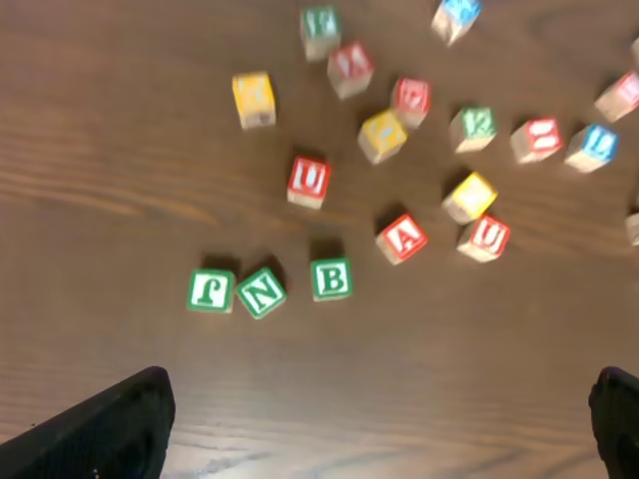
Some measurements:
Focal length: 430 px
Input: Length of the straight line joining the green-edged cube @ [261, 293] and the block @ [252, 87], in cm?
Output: Around 17 cm
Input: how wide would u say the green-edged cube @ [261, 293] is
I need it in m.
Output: Around 0.03 m
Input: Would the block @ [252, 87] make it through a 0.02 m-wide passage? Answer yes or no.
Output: No
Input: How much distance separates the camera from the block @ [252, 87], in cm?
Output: Around 35 cm
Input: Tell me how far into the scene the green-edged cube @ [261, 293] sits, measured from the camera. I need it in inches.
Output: Around 13 in
